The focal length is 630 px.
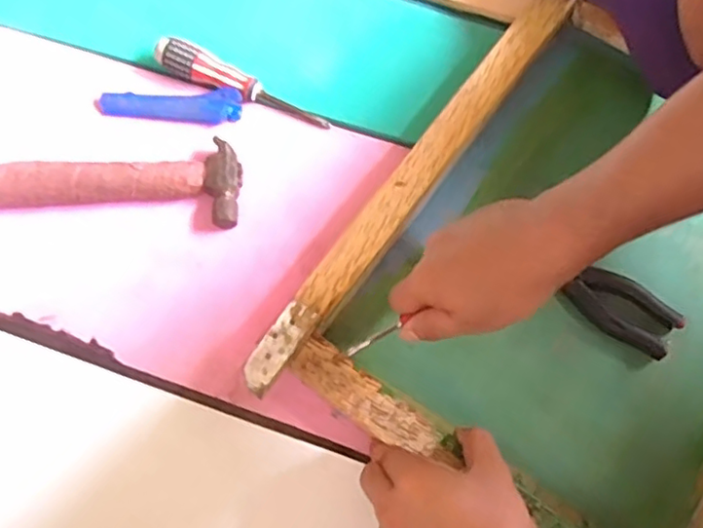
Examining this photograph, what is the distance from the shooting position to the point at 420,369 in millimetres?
524

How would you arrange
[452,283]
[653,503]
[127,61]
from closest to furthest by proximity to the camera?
[452,283] < [653,503] < [127,61]

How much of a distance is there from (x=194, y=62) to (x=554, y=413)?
0.442m

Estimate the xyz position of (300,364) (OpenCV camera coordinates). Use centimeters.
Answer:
(-3.9, 7.7, 47.9)

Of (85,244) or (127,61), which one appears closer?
(85,244)

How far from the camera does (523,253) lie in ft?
1.271

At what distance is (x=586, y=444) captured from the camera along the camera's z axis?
1.645 feet

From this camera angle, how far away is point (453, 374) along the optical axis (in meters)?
0.522

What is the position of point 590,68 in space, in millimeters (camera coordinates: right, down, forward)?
(239, -196, 631)

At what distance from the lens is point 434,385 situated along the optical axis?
0.521m

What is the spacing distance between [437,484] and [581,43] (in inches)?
17.95

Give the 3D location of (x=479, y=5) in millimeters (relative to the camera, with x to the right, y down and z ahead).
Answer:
(130, -263, 642)

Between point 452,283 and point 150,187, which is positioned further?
point 150,187

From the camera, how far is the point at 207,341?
0.523m

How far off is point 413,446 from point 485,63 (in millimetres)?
347

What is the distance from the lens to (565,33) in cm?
62.4

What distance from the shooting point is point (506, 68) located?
58.1 cm

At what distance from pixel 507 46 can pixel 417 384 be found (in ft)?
1.059

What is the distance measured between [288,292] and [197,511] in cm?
18.7

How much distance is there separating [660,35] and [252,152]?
36.5cm

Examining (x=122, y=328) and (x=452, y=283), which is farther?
(x=122, y=328)

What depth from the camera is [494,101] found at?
56.7 cm

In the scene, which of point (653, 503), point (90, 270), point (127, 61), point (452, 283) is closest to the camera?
point (452, 283)
